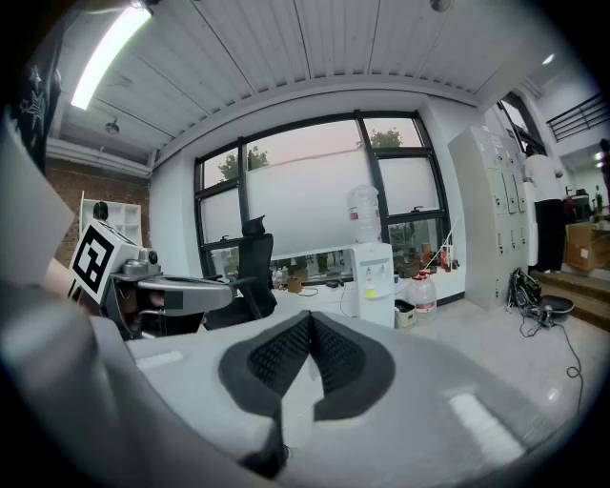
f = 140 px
(1) How far does the surface at x=227, y=277 lie from the point of view of this shot?
Solution: 2.12 m
(2) How far does the surface at x=316, y=199 lie from the point of view of this shot?
Solution: 1.77 m
(3) How far does the surface at x=212, y=301 lie from the point of view of this shot?
Solution: 0.14 m
(4) How far does the surface at x=357, y=172 lie from the point of view of this shot?
Solution: 1.68 m
